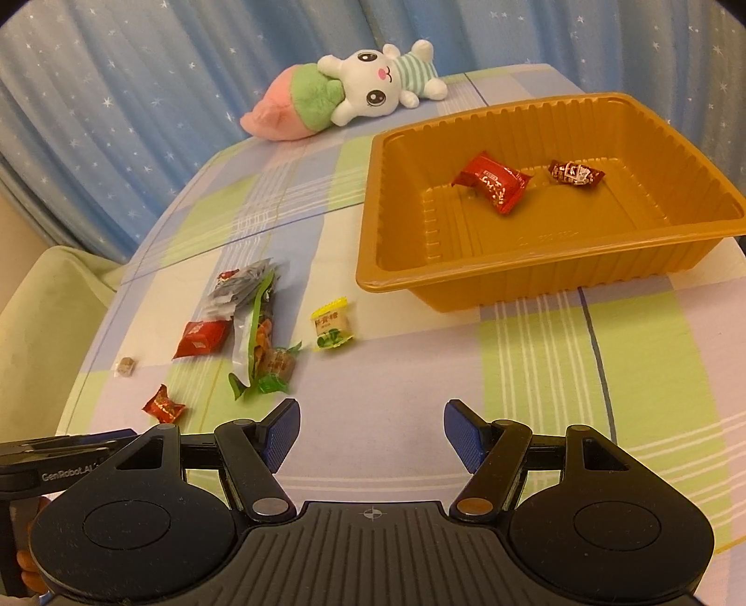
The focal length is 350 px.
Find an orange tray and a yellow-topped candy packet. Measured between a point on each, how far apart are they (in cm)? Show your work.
Orange tray: at (661, 207), depth ~ 21.1 cm
Yellow-topped candy packet: at (332, 325), depth ~ 25.4 cm
Difference in the image plane ~ 29.6 cm
Depth difference = 25.4 - 21.1 = 4.3 cm
Total distance = sqrt(difference in the image plane**2 + depth difference**2) = sqrt(29.6**2 + 4.3**2) = 29.9 cm
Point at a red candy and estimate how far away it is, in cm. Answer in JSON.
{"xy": [503, 183], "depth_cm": 26.3}
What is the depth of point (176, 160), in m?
0.833
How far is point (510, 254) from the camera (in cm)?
16.5
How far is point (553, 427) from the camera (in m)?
0.168
